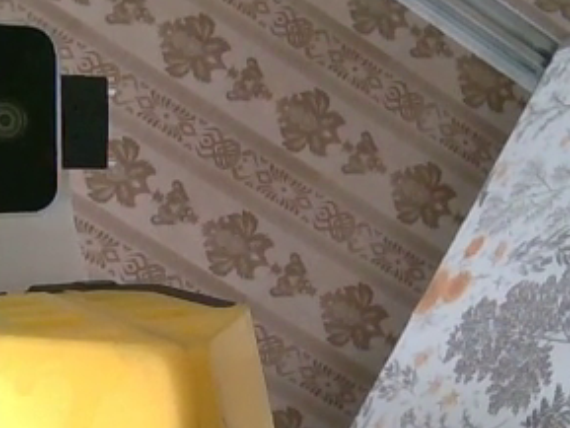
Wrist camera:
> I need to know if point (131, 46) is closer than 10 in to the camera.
No
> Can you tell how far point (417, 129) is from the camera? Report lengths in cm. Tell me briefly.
The depth of point (417, 129) is 80.3 cm.
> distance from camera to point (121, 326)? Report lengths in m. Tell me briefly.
From the viewpoint of this photo, point (121, 326) is 0.106 m away.
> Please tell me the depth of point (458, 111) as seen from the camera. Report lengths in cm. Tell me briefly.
Point (458, 111) has a depth from the camera of 81.6 cm.
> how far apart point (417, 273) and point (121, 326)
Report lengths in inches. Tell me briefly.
Between point (417, 273) and point (121, 326), the distance is 27.7 in.
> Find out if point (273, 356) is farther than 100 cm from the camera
No
